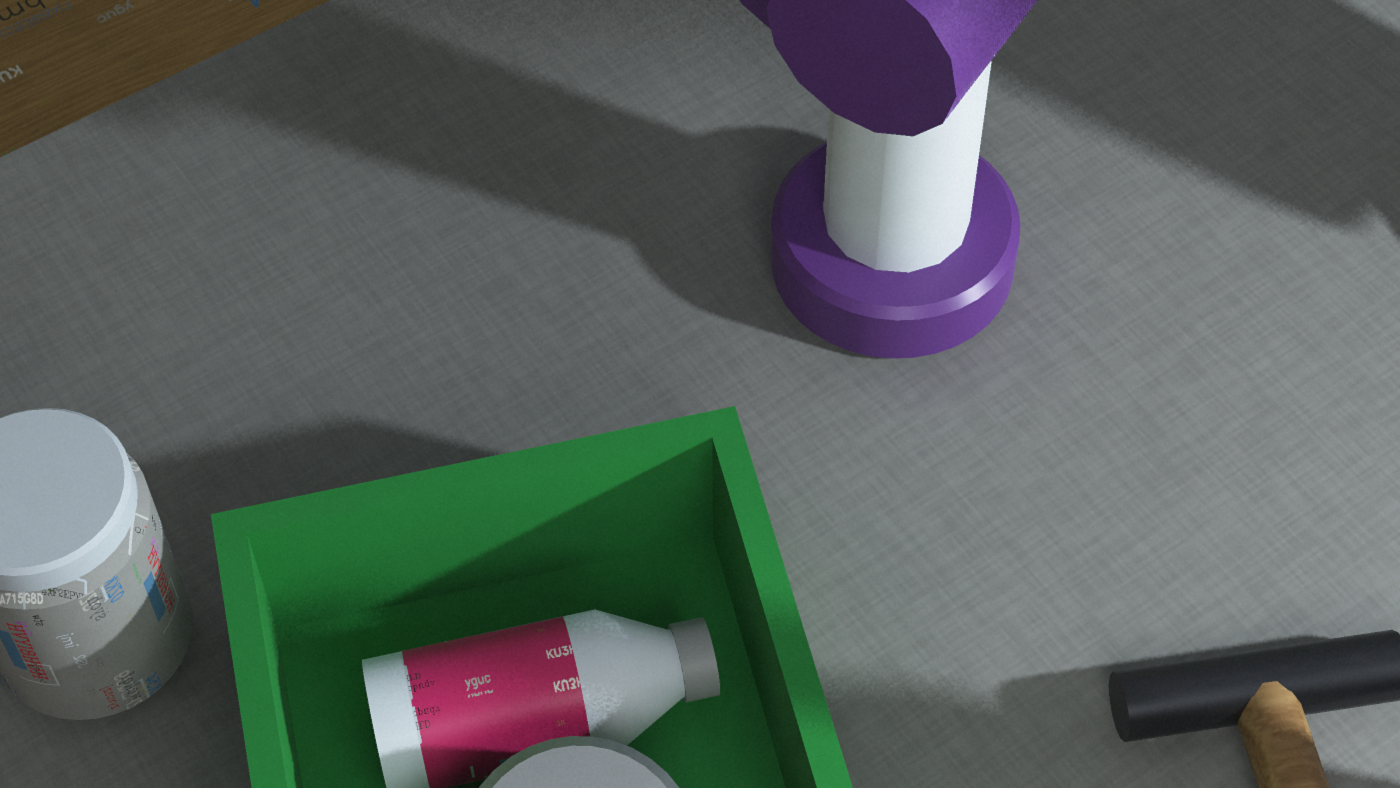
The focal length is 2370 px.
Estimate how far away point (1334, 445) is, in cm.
97.8
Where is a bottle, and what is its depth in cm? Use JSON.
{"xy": [529, 692], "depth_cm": 85.6}
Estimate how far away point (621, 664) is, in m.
0.863
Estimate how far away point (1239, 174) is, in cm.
106.2
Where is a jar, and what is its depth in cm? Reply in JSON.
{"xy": [83, 571], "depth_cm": 83.2}
